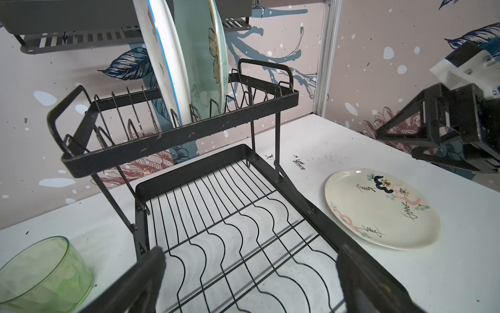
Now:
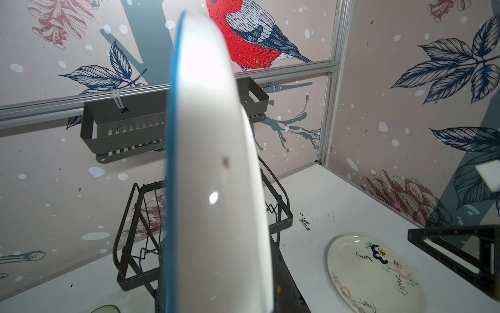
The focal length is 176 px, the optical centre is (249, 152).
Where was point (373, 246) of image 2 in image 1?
[376, 178]
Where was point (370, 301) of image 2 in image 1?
[374, 227]
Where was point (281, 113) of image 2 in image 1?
[272, 48]
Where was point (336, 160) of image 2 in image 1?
[333, 109]
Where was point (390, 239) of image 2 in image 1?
[394, 172]
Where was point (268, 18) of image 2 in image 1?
out of view
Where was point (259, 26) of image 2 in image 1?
out of view
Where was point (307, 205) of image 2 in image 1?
[302, 148]
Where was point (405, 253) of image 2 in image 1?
[412, 179]
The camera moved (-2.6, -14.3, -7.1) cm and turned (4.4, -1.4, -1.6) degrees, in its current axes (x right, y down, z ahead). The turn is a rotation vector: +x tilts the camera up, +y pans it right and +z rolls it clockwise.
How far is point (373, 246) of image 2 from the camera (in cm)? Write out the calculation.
Match in image 1: (376, 178)
Lens distortion: small, but non-square pixels can throw off triangulation
Depth ≈ 48.2 cm
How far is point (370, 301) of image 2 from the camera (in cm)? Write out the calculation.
Match in image 1: (374, 227)
Lens distortion: small, but non-square pixels can throw off triangulation
Depth ≈ 38.8 cm
